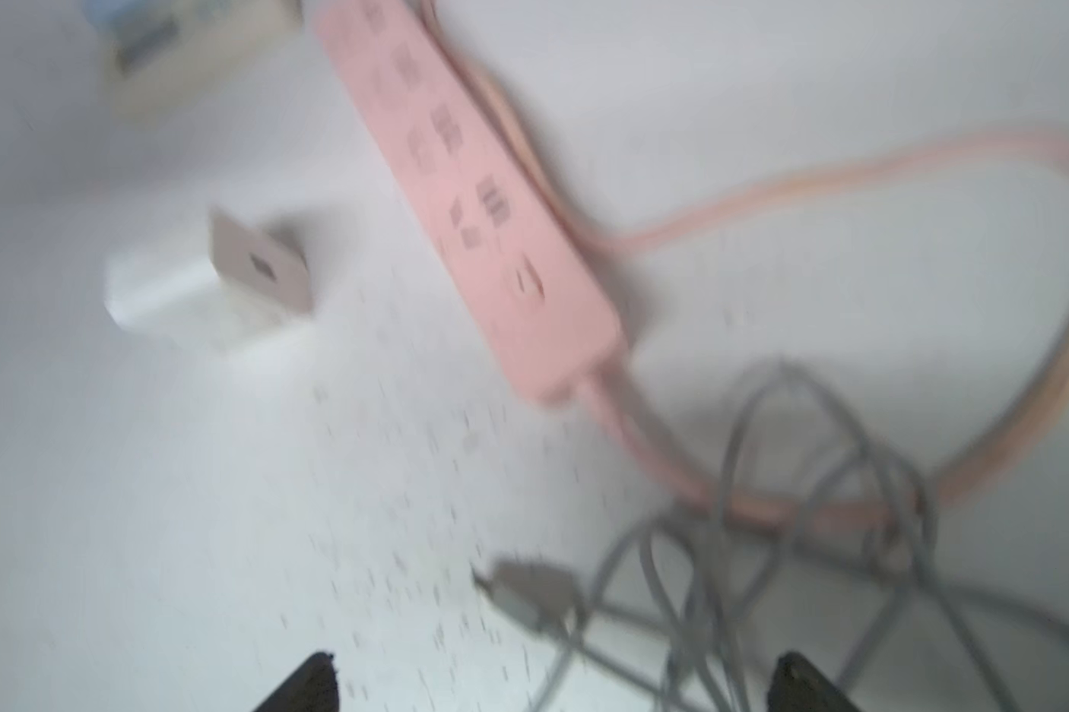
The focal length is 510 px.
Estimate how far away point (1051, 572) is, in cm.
14.7
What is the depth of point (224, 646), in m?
0.22
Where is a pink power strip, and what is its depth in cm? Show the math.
Position in the image: (535, 299)
Edge pixels: (417, 216), (510, 155)
Apparent size = √((510 − 417)² + (216 − 155)²) = 111 px
True size ≈ 4.4 cm
Distance from the camera = focal length × true size ÷ apparent size = 510 × 4.4 ÷ 111 = 20.2 cm
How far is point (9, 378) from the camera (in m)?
0.31
